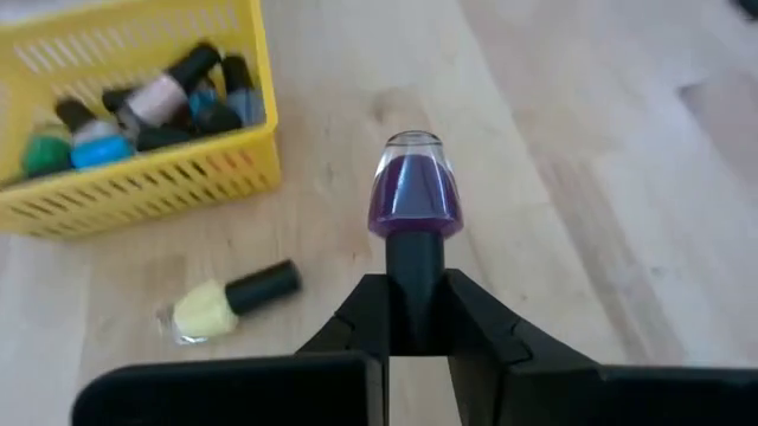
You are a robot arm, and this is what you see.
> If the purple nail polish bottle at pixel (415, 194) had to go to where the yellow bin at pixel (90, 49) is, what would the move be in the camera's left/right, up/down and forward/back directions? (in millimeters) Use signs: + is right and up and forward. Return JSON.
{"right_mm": -169, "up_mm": 86, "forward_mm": 109}
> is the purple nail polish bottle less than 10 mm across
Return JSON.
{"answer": false}
